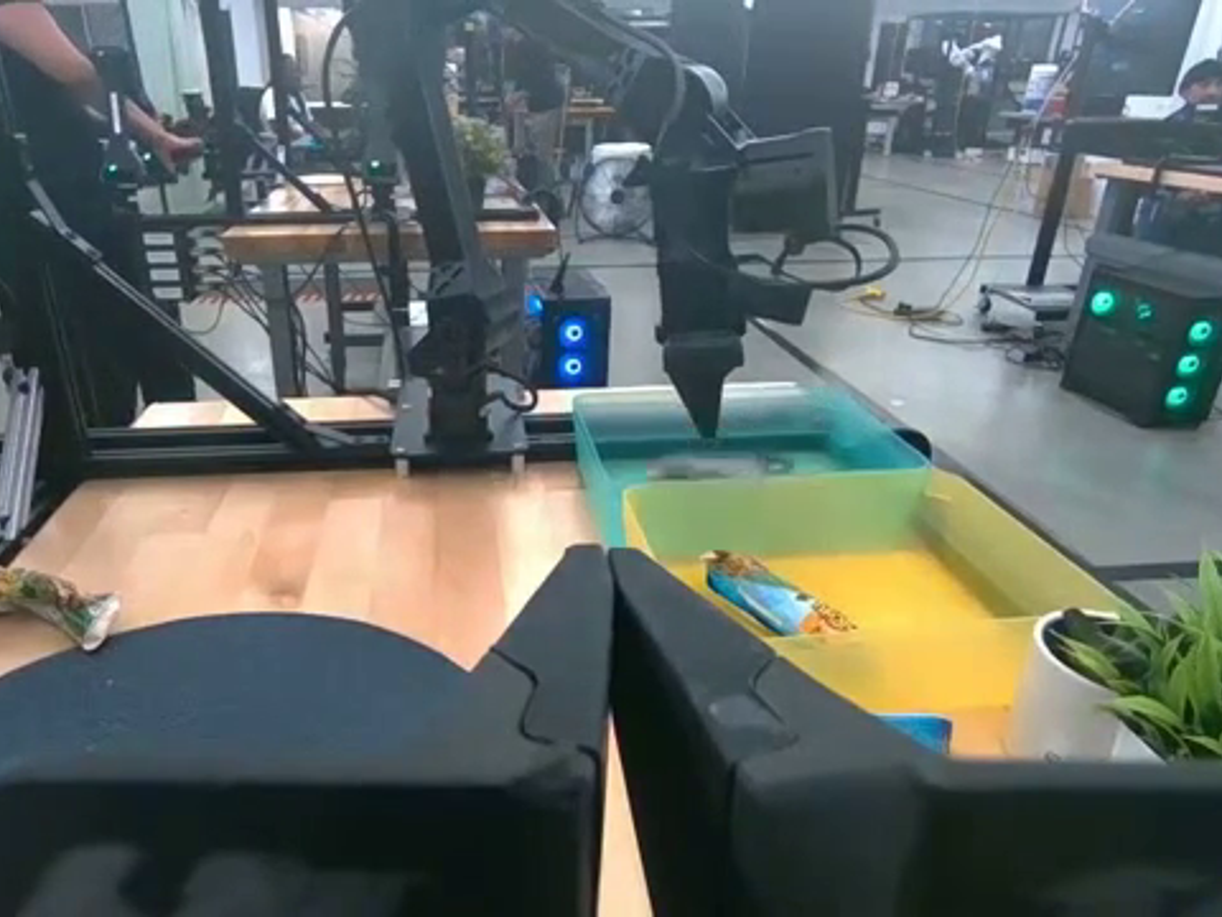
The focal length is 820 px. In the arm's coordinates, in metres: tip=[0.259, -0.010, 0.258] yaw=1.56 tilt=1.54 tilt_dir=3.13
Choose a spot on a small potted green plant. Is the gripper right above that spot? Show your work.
Small potted green plant: at (1218, 673)
Going straight down, the gripper lands: below the picture
Offset right in the picture ≈ 0.263 m
Offset up in the picture ≈ 0.170 m
Picture right, in the arm's axes = (cos(yaw), sin(yaw)) = (cos(1.56), sin(1.56)) = (0.011, 1.000)
Picture up, in the arm's axes = (-sin(yaw), cos(yaw)) = (-1.000, 0.011)
Move = offset right · picture right + offset up · picture up = 0.263 · (0.011, 1.000) + 0.170 · (-1.000, 0.011) = (-0.167, 0.265) m
Goal = tip + move = (0.259, -0.010) + (-0.167, 0.265) = (0.092, 0.255) m
Length of the move = √((-0.167)² + 0.265²) = 0.313 m
Lined up (within 0.02 m)? 0.313 ≥ 0.02, so no
